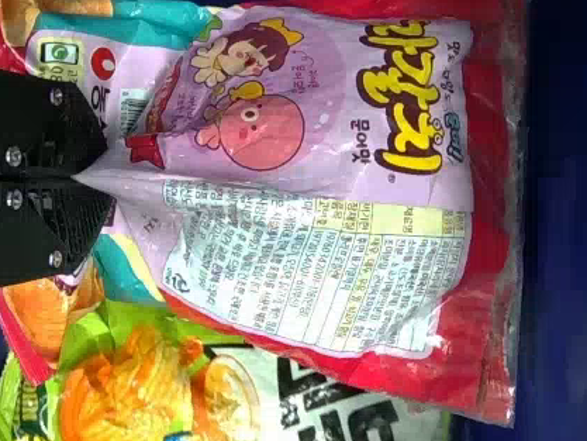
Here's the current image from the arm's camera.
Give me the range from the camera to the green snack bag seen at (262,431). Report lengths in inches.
~9.4 inches.
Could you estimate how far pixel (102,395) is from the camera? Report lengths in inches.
~9.5 inches.
